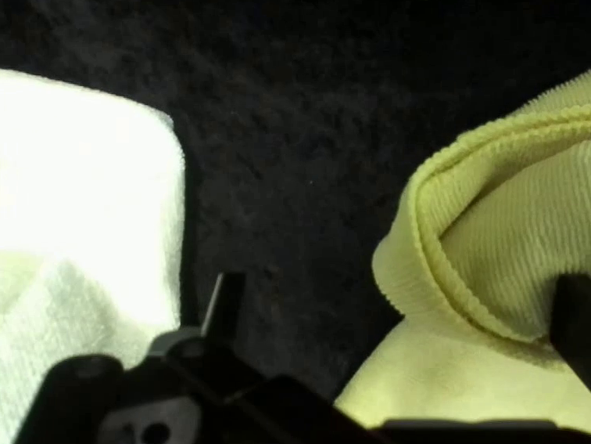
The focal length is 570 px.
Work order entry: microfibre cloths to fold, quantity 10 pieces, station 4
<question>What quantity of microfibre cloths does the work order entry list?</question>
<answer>The work order entry lists 10 pieces.</answer>
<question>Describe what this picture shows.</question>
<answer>A close-up from a gripper's camera shows a bright whitish cloth on the left and a folded yellow ribbed cloth on the right, over a dark surface, with black gripper parts along the bottom.</answer>
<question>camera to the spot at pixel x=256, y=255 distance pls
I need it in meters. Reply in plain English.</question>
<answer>It's 0.258 meters away.</answer>
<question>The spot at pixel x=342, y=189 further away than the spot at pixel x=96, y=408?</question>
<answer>yes</answer>
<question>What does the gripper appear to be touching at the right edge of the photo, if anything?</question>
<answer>Its right-hand finger appears to be touching a folded yellow cloth.</answer>
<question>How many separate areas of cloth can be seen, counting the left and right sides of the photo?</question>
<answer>Two</answer>
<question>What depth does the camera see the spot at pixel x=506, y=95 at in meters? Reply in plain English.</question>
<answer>0.229 meters.</answer>
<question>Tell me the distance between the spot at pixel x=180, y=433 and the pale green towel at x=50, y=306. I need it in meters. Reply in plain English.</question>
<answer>About 0.116 meters, straight-line.</answer>
